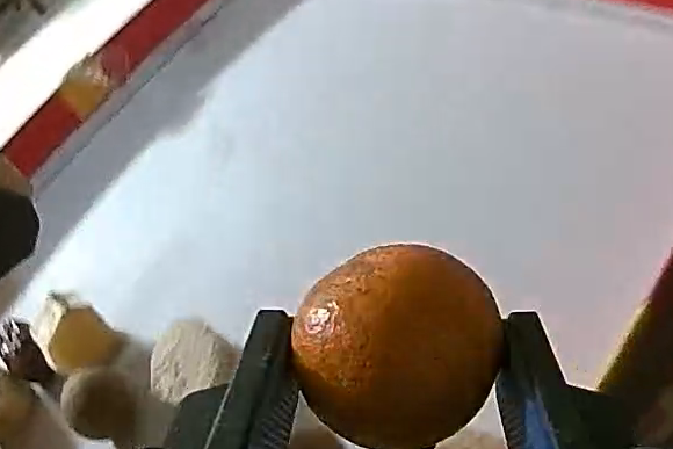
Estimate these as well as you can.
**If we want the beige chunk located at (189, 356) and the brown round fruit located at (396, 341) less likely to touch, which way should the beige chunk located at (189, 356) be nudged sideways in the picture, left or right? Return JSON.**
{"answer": "left"}

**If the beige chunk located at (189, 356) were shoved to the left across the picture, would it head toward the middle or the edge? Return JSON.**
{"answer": "the edge"}

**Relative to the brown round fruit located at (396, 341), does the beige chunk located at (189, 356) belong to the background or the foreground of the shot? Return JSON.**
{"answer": "the background"}

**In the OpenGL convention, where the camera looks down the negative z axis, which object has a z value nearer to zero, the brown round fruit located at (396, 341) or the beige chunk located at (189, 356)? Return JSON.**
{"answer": "the brown round fruit"}

